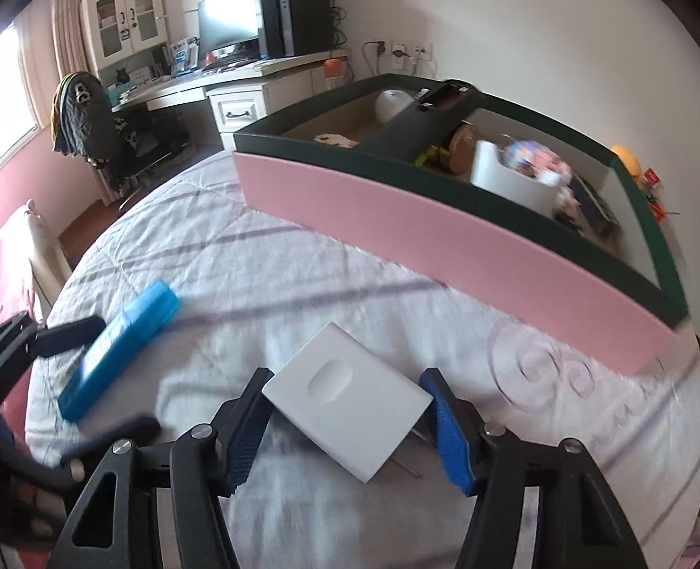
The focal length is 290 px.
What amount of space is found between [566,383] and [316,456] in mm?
121

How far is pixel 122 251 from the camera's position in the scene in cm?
17.1

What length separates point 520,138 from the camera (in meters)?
0.25

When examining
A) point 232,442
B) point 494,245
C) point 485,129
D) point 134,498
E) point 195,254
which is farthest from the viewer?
point 485,129

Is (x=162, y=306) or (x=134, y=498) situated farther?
(x=162, y=306)

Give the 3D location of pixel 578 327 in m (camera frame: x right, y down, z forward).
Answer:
(0.113, 0.019, 0.110)

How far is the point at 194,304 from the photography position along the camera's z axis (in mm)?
141

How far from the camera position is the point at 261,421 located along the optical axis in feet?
0.30

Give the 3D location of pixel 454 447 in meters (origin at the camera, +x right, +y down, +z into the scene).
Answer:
(0.031, 0.048, 0.072)

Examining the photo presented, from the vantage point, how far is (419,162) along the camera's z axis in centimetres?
17.3

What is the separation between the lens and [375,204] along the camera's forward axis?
5.38 inches

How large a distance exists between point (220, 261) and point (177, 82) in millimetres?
1477

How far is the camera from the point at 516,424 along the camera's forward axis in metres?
0.10

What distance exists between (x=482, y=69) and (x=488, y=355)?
1.19 meters

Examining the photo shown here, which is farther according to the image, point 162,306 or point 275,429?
point 162,306

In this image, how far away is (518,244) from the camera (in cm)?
10.6

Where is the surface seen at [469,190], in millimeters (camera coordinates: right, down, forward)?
(48, -38, 106)

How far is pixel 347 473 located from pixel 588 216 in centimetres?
26.2

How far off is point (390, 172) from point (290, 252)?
74 millimetres

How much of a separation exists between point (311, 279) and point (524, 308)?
11.0cm

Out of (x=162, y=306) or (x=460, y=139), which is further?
(x=460, y=139)

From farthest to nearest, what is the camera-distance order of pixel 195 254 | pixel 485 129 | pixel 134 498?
pixel 485 129
pixel 195 254
pixel 134 498

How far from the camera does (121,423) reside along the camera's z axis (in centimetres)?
8.6
